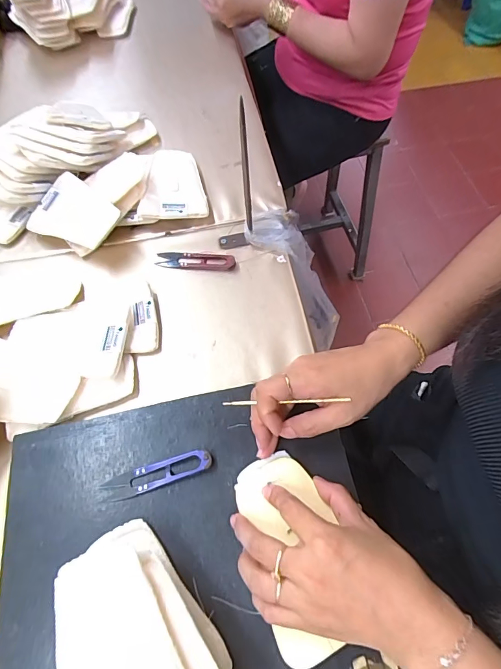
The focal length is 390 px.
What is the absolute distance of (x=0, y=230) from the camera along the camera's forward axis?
0.525 metres

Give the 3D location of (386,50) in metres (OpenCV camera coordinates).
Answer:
(0.232, -0.484, 0.673)

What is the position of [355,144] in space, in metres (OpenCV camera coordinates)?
(0.233, -0.422, 0.875)

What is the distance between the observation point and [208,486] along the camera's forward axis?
35.1cm

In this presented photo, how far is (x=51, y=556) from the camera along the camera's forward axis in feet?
1.079

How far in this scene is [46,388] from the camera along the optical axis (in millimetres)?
401

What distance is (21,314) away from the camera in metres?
0.451

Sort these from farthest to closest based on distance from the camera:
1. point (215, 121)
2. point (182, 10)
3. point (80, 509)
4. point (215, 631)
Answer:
point (182, 10) > point (215, 121) > point (80, 509) > point (215, 631)

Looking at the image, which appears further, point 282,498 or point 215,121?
point 215,121

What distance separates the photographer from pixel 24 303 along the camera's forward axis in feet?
1.508

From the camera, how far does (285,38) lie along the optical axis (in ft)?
2.343

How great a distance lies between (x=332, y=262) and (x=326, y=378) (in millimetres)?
1106

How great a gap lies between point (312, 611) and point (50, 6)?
938 millimetres

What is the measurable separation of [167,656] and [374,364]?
0.828 ft

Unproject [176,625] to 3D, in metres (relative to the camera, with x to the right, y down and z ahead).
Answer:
(-0.050, 0.196, 0.265)

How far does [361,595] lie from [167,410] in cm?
22.2

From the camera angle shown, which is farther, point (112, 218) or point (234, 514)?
point (112, 218)

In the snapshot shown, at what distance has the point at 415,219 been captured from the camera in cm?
147.4

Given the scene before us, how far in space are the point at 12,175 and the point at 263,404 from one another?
1.474 feet

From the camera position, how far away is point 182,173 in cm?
54.1

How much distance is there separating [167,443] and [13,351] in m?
0.203

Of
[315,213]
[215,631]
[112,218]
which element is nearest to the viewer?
[215,631]

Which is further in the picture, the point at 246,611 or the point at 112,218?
the point at 112,218
